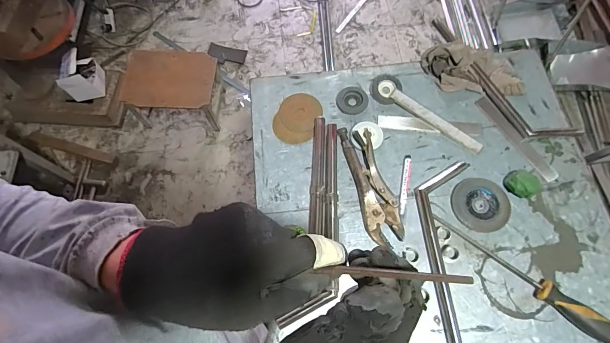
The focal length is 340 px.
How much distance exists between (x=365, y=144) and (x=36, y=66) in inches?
71.54

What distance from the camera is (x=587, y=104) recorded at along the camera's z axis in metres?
1.72

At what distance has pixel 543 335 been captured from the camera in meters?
0.51

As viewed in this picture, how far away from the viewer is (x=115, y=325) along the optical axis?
0.820 ft

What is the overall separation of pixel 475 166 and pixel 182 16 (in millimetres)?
1906

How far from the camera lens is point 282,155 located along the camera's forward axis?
2.053 ft

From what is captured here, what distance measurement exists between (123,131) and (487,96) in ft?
5.28

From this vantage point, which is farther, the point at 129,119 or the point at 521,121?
the point at 129,119

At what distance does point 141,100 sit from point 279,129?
1051 millimetres

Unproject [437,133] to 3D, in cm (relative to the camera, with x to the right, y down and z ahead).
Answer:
(25.1, -7.1, 63.5)

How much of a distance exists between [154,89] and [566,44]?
2.05 m

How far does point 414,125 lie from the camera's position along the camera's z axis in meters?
0.65

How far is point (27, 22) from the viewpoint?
1228mm

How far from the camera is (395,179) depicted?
1.981 ft

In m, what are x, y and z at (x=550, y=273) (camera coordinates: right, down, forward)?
(0.396, 0.165, 0.543)

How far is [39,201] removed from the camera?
0.31m

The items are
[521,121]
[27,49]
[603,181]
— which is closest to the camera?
[521,121]

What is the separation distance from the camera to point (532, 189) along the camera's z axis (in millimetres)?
557

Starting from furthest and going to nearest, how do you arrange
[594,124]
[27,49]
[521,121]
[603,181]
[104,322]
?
1. [594,124]
2. [603,181]
3. [27,49]
4. [521,121]
5. [104,322]

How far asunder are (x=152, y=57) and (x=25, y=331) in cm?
155.9

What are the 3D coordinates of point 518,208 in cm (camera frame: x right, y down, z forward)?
(37.1, 6.5, 58.4)

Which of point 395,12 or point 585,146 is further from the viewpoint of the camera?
point 395,12
